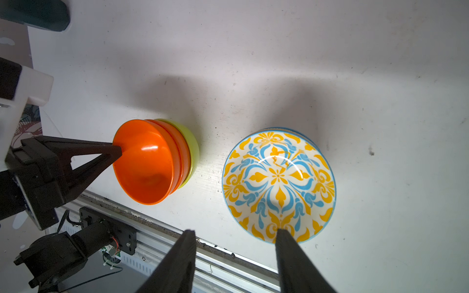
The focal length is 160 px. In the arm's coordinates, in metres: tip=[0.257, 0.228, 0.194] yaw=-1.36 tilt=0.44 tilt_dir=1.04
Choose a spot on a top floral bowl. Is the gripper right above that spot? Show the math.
Top floral bowl: at (279, 177)
Spot straight below the gripper: (269, 168)
Error right in the image: about 0.013 m
Error up in the image: about -0.010 m
Image right, in the arm's axes = (cos(yaw), sin(yaw)) = (cos(-1.36), sin(-1.36)) = (0.209, -0.978)
Image up, in the arm's axes = (-sin(yaw), cos(yaw)) = (0.978, 0.209)
Move = error right * image right + error up * image up = 0.013 * (0.209, -0.978) + (-0.010) * (0.978, 0.209) = (-0.007, -0.015) m
New position = tip + move = (0.257, 0.228) + (-0.007, -0.015) = (0.250, 0.213) m
Distance to move = sqrt((-0.007)^2 + (-0.015)^2) = 0.017 m
Lined up (within 0.02 m)? 0.017 < 0.02, so yes
